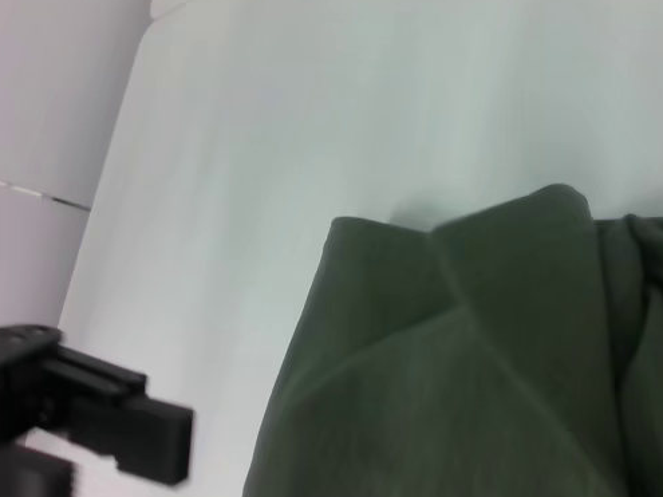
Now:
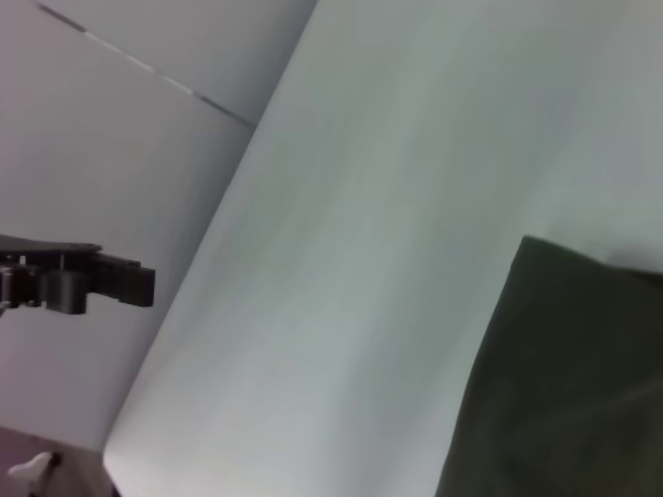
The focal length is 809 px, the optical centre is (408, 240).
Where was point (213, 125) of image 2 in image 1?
[47, 216]
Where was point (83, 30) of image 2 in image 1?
out of view
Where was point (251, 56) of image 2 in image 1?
[74, 139]
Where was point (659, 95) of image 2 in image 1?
[427, 83]
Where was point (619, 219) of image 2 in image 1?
[411, 210]
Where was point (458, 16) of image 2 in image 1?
[253, 53]
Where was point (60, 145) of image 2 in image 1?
out of view
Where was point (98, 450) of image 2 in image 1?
out of view
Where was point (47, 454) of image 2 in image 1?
out of view
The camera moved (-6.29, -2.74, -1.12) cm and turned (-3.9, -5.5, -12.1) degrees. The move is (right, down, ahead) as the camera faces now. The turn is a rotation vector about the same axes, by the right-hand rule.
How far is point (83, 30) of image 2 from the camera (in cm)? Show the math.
Match in image 1: out of view, so can't triangulate
Depth by eye ≈ 82.5 cm
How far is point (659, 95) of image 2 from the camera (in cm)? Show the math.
Match in image 1: (427, 83)
Lens distortion: small
With the camera's turn undone = (427, 83) rotated by (3.9, 5.5, 12.1) degrees = (545, 40)
Shift in x = 545 - 659 = -114 px
Pixels from centre = 545 - 408 = 137 px
Depth = (focal length · move right - pixels from centre · move ahead) / shift = (809 · (-6.29) - 137 · (-1.12)) / (-114) = (-5088.61 - (-153.44)) / (-114) = -4935.17 / (-114) = 43.3 cm
